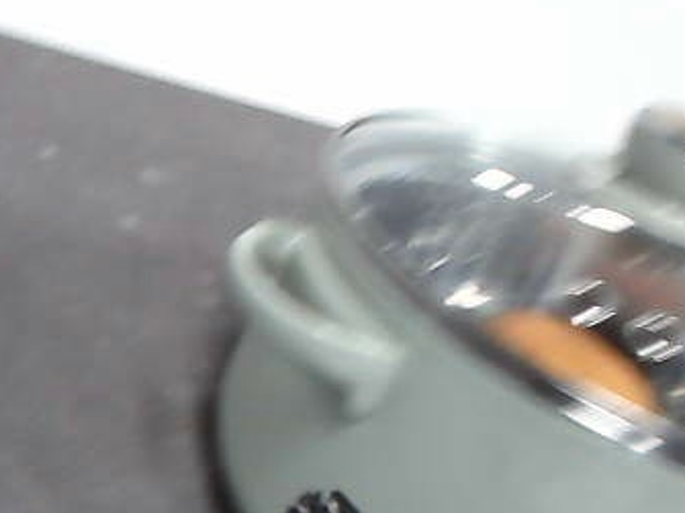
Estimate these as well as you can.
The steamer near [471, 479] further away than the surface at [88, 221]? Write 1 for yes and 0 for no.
0

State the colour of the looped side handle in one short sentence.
The handle is a pale grey-green.

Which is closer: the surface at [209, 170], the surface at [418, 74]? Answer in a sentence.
Depth-wise, of the surface at [209, 170] and the surface at [418, 74], the nearer is the surface at [209, 170].

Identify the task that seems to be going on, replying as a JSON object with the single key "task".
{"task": "reaching towards or handling a lidded cooking pot"}

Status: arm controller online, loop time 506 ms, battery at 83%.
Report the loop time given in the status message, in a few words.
506 ms

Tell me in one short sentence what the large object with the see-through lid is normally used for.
It is normally used for cooking food.

